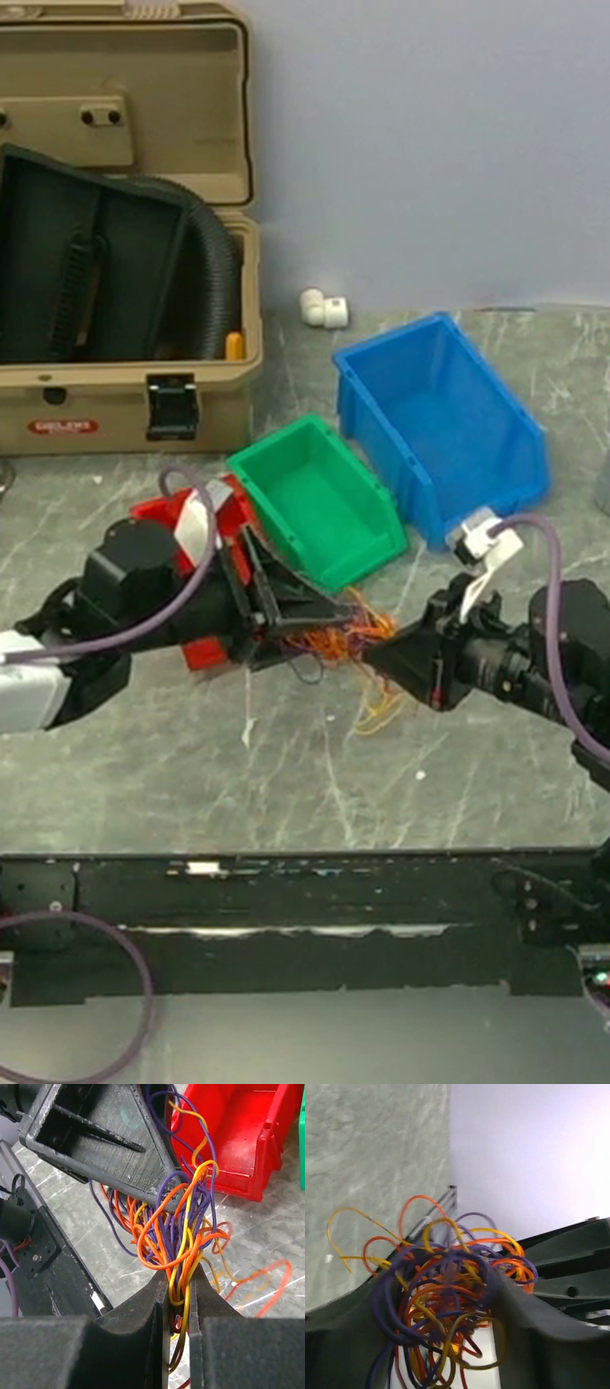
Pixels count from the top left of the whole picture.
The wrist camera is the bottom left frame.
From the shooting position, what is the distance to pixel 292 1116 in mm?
292

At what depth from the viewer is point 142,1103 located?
146mm

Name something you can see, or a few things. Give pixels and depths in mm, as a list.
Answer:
- red bin (236, 1128): 361 mm

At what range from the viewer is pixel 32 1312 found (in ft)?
1.464

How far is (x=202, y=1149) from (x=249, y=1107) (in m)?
0.087

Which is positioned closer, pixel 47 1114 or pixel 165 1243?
pixel 165 1243

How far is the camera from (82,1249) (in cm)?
44.2

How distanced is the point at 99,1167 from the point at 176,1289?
78mm

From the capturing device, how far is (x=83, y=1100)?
15.6 cm

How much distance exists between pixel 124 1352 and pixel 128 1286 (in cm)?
32.8

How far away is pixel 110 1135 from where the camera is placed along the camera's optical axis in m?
0.146

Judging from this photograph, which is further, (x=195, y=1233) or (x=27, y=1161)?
(x=27, y=1161)

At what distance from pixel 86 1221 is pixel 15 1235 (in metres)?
0.124

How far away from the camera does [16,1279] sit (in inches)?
19.33

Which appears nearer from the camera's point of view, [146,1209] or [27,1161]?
[146,1209]

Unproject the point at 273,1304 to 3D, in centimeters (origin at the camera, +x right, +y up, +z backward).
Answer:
(12.4, -7.0, -26.9)

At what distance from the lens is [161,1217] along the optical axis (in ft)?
0.432

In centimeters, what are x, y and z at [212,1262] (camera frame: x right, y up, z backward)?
(7.1, -3.0, -31.6)
